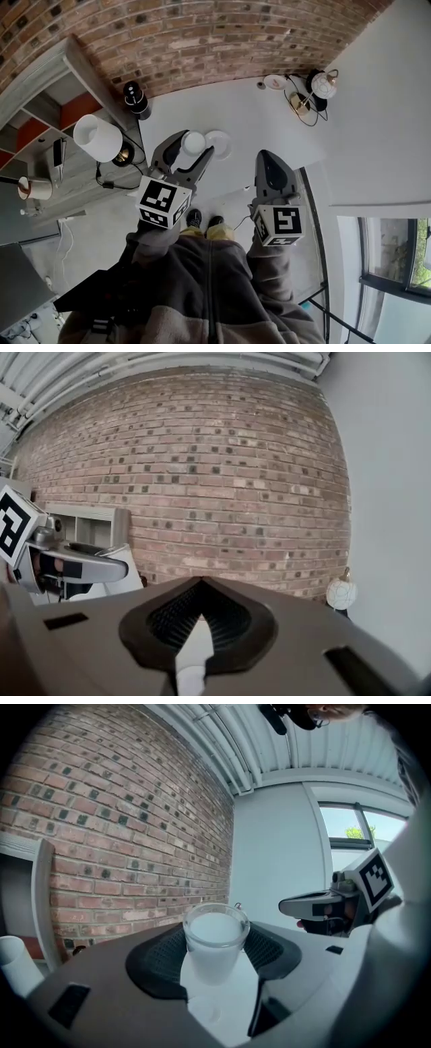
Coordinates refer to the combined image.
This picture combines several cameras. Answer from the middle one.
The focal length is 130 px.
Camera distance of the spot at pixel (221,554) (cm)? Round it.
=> 63
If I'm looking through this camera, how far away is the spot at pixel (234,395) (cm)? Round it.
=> 61
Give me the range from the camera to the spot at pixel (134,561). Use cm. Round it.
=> 61
